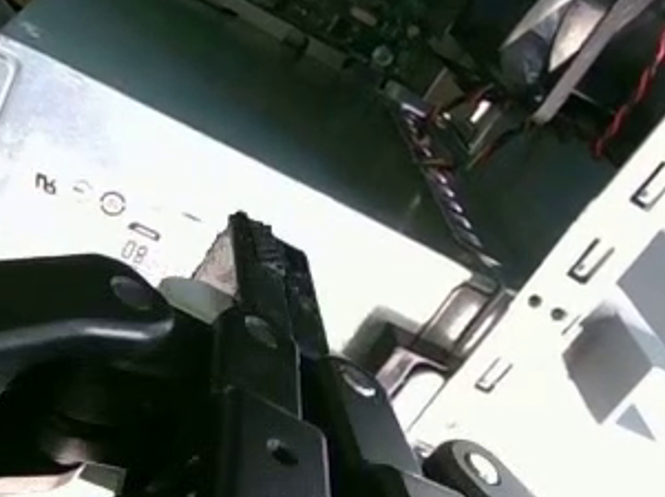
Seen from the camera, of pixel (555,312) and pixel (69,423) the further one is pixel (555,312).
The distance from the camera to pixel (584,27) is 23.8cm.
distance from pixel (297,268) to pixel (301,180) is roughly 6.4cm
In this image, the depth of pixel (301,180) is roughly 21.9cm.
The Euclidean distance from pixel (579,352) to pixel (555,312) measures 22.2cm.
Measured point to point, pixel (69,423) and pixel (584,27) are 17.9cm apart.
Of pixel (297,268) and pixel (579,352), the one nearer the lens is pixel (297,268).
